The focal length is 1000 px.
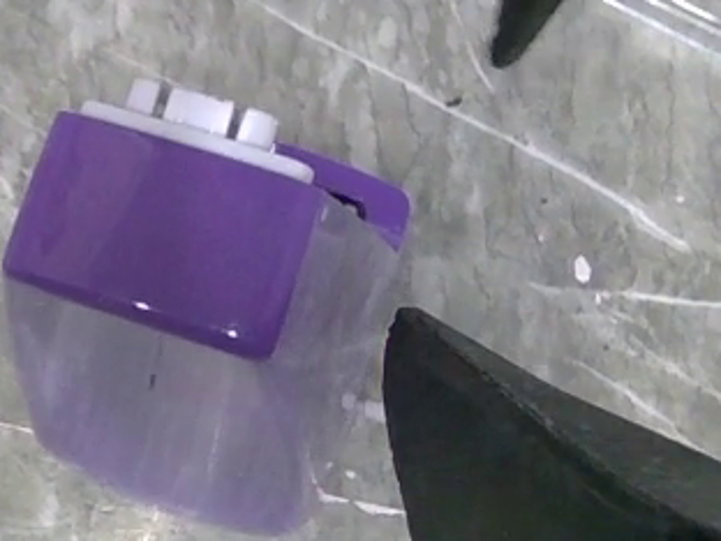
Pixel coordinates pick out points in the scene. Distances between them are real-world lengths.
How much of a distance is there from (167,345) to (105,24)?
0.763 ft

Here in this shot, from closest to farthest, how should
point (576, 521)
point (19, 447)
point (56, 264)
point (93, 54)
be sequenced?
point (576, 521), point (56, 264), point (19, 447), point (93, 54)

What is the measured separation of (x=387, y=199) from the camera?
267mm

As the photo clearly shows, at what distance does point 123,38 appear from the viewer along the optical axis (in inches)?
13.15

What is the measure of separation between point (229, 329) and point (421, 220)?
0.21 meters

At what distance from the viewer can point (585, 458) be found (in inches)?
3.81

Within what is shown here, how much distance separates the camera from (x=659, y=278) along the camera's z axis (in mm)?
339

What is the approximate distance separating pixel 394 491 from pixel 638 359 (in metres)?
0.09

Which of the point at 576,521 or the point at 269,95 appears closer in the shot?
the point at 576,521

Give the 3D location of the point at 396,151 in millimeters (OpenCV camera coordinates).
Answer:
(10, -39, 337)

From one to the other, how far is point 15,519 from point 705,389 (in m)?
0.22

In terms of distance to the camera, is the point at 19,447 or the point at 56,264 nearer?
the point at 56,264

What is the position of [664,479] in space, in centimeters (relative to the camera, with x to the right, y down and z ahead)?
(2.5, 1.7, 9.3)

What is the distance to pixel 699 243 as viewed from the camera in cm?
34.1

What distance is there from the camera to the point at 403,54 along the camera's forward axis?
0.34 m

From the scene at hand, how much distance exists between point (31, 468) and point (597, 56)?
228 mm

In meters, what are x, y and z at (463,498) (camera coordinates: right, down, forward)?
(0.011, 0.026, 0.120)

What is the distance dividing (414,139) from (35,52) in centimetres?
13.3

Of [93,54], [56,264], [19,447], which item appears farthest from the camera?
[93,54]

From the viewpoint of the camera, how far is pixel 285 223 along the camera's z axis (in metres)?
0.13

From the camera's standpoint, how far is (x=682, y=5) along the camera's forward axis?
0.35m

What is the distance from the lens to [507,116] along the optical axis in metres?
0.34
